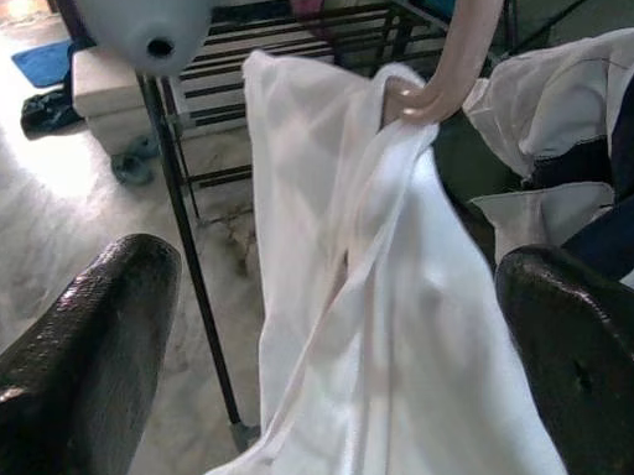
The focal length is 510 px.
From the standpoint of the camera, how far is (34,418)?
55 millimetres

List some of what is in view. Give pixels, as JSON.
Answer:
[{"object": "pale hanger hook", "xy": [466, 37]}]

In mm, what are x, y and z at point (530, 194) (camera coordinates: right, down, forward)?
(147, -29, 349)

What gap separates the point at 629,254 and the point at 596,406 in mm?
227

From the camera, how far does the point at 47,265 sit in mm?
1124

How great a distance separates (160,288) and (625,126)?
29.8cm

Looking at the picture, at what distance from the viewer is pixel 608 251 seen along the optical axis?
266mm

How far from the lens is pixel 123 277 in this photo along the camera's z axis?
7.6 centimetres

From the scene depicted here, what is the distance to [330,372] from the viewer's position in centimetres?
16.8

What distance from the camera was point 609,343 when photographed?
66 millimetres

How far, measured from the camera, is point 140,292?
0.256ft

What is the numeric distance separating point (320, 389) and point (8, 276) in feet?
3.78

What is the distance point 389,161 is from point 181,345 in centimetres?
98.1

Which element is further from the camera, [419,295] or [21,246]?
[21,246]

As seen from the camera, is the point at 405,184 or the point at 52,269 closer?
the point at 405,184

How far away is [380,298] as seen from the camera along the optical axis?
0.14 m

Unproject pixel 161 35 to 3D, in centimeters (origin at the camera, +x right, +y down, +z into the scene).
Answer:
(-3.3, -4.3, 10.5)

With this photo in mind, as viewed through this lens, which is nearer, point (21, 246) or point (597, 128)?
point (597, 128)
